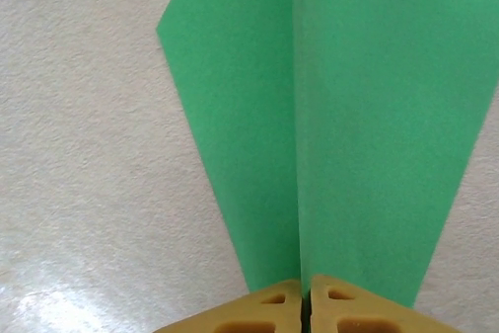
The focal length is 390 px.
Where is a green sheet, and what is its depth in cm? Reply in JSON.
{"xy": [404, 9], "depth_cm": 11.4}
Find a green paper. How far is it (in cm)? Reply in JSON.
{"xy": [225, 28], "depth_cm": 11.4}
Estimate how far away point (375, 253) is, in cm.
10.6
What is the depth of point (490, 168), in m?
0.111
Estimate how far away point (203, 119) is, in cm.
11.0
